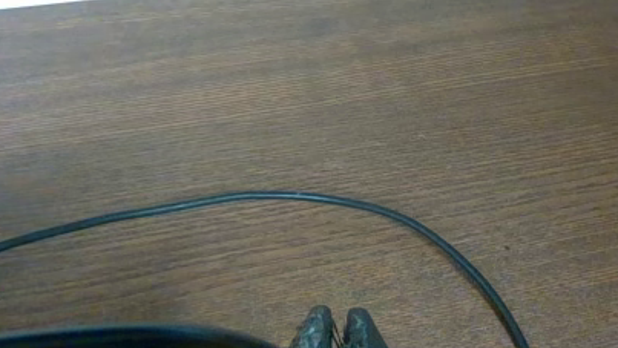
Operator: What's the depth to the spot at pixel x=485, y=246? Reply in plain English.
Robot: Looking through the camera, the spot at pixel x=485, y=246 is about 23.4 cm away.
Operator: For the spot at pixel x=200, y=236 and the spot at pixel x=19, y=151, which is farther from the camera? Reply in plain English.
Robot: Of the spot at pixel x=200, y=236 and the spot at pixel x=19, y=151, the one with the larger depth is the spot at pixel x=19, y=151.
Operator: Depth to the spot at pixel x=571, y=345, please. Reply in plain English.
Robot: The spot at pixel x=571, y=345 has a depth from the camera of 20.4 cm.
